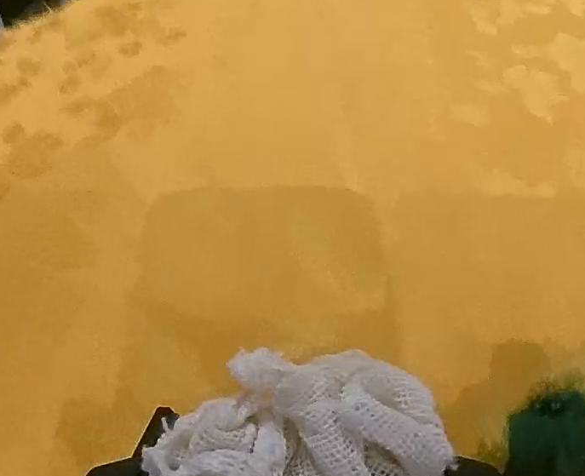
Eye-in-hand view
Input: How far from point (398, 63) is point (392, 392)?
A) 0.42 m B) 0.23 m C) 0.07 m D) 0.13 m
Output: B)
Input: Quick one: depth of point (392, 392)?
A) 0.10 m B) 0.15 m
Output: A)
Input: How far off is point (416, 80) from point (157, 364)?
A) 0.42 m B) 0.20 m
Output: B)
